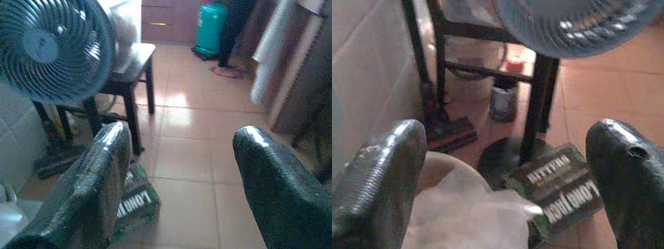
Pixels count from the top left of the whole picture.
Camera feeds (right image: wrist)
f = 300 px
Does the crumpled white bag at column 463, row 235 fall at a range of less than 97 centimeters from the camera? Yes
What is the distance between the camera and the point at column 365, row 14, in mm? 603 millimeters
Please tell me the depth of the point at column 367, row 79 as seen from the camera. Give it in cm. 64 centimeters
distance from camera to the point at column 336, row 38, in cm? 52 centimeters
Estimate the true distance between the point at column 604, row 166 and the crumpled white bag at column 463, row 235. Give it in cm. 33 centimeters
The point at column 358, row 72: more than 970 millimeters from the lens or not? No
